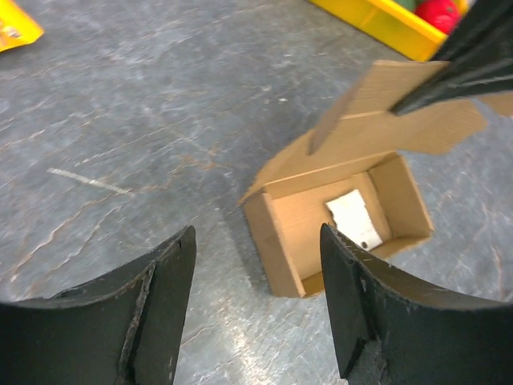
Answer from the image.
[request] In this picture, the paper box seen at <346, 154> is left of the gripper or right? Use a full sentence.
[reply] With respect to the fingers, the paper box seen at <346, 154> is located on the right.
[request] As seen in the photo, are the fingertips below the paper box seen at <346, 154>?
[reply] Yes.
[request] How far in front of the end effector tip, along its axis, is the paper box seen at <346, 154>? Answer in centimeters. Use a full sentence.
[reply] The remaining forward travel before the fingers are even with the paper box seen at <346, 154> is 11.1 centimeters.
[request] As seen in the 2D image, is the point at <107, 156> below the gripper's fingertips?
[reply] No.
